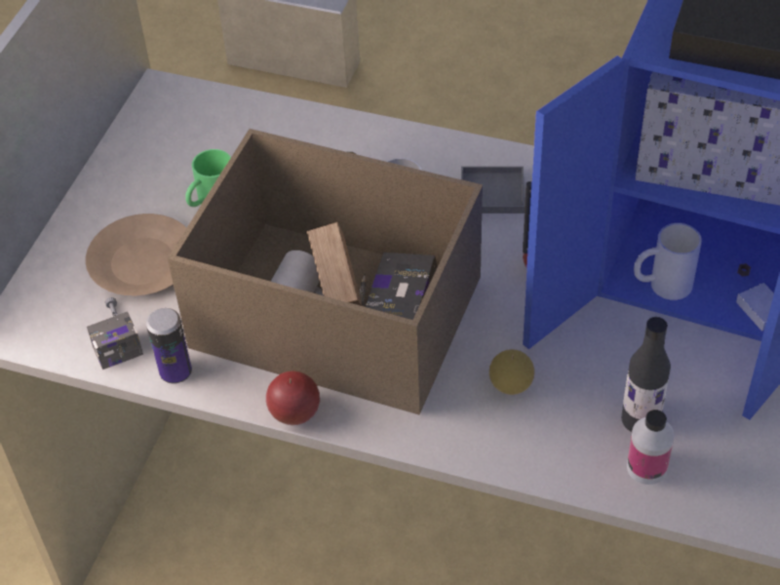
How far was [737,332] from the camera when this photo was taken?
7.583 feet

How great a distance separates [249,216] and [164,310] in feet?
0.919

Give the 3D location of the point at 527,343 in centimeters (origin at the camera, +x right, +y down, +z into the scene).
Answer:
(22.0, 8.2, 229.8)

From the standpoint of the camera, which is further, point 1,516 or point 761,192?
point 1,516

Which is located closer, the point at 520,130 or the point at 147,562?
the point at 147,562

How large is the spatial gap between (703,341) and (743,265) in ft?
0.544

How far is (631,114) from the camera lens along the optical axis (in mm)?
2140

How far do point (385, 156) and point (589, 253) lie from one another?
0.507 metres

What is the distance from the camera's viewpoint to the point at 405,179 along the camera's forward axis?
2287mm

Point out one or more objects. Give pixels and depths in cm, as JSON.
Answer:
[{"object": "bottle", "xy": [646, 374], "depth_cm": 208.8}, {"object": "mug", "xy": [673, 261], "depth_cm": 228.4}]

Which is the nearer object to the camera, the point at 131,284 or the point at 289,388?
the point at 289,388

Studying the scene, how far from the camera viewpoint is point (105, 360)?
2.298 metres

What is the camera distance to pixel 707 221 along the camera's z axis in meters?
2.461

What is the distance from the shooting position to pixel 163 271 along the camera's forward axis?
2.440 meters

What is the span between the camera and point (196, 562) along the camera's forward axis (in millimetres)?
3067

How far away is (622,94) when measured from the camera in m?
2.035

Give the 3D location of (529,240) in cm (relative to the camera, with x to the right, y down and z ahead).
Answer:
(20.6, -7.7, 212.0)

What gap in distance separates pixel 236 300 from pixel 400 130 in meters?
0.614
